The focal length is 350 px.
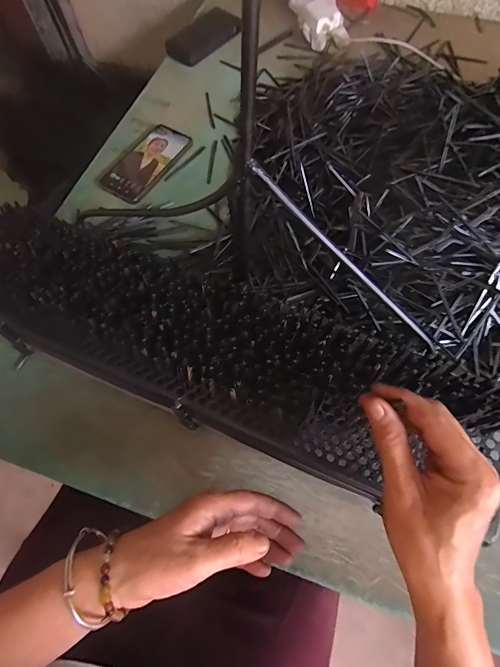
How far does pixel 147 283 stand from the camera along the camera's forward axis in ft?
1.17

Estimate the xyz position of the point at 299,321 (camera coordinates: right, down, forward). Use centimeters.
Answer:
(4.6, -1.1, 33.0)

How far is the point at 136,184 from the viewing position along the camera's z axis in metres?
0.56

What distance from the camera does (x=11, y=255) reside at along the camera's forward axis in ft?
1.24

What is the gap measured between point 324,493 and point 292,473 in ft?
0.13

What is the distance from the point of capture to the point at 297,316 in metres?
0.34

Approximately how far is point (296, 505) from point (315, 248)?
30.8cm

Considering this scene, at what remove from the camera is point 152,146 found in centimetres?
59.2

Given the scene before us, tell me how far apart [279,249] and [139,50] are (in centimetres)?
96.2

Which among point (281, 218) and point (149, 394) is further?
point (281, 218)

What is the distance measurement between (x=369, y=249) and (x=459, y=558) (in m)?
0.34

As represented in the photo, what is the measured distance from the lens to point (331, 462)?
339 millimetres

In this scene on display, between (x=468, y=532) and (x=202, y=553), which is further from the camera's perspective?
(x=202, y=553)

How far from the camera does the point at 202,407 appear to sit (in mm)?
337

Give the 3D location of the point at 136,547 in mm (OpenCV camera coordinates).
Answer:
(-79, 149, 247)

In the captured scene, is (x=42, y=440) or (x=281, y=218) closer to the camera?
(x=42, y=440)

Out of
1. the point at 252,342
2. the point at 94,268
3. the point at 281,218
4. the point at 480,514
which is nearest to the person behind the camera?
the point at 480,514

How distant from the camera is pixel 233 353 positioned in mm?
323

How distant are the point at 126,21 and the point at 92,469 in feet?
3.86

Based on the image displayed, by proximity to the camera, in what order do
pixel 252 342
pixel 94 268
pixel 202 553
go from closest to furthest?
1. pixel 202 553
2. pixel 252 342
3. pixel 94 268

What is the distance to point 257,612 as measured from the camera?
0.39 m

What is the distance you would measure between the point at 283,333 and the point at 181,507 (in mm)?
168

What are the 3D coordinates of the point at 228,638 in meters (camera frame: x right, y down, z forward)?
(-0.023, 0.328, 0.381)
